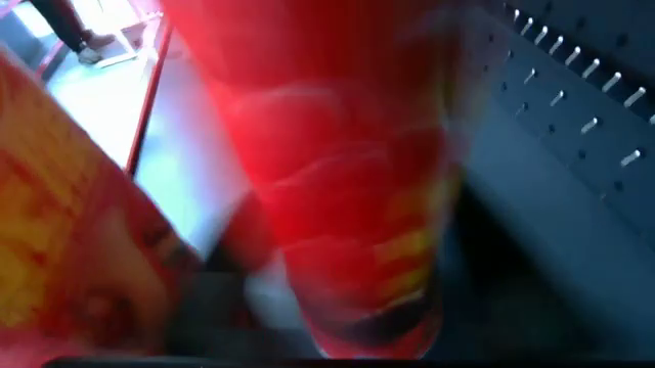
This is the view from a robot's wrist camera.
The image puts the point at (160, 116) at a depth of 12 in.
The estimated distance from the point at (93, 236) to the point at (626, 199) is 9 in.
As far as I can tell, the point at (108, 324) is 4 in from the camera.
